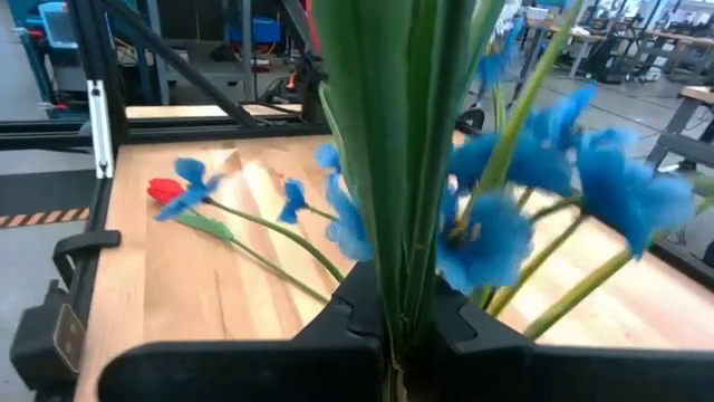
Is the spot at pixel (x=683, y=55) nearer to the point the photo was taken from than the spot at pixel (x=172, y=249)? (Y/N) N.
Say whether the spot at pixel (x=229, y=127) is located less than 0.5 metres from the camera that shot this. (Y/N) N.
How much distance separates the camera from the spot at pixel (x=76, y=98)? 2.349 metres.
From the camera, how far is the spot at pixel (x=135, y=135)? 0.616 metres.
